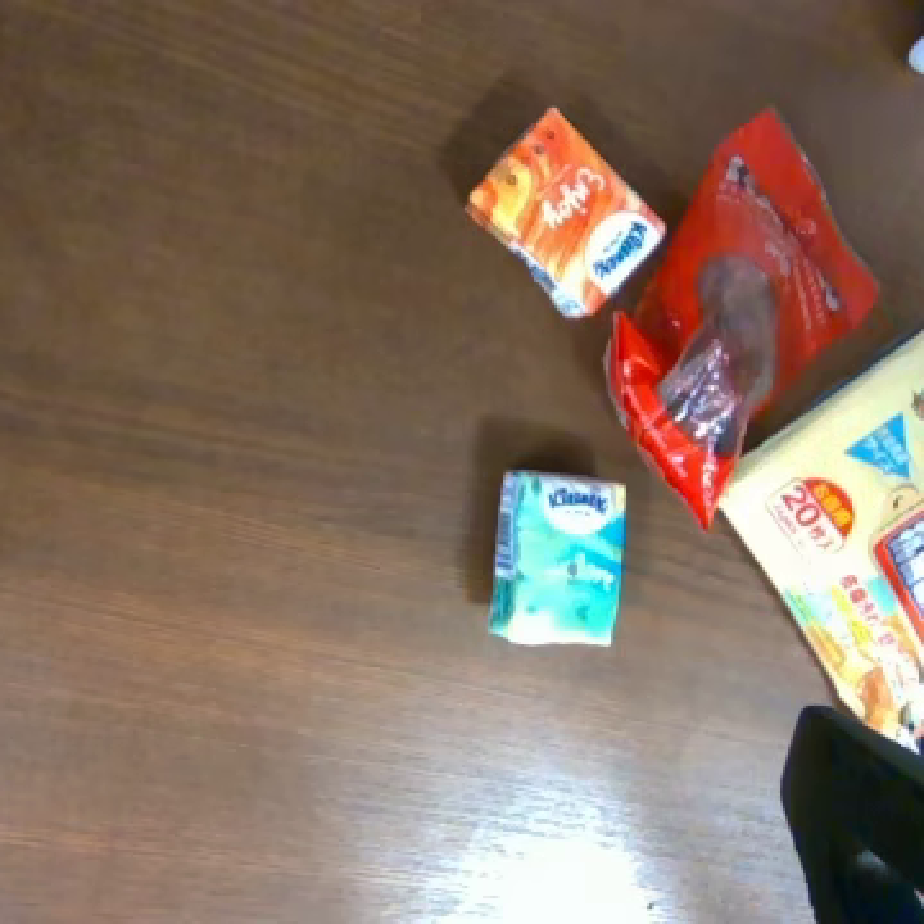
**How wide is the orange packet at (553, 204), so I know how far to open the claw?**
72 millimeters

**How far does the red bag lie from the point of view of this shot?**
366 millimeters

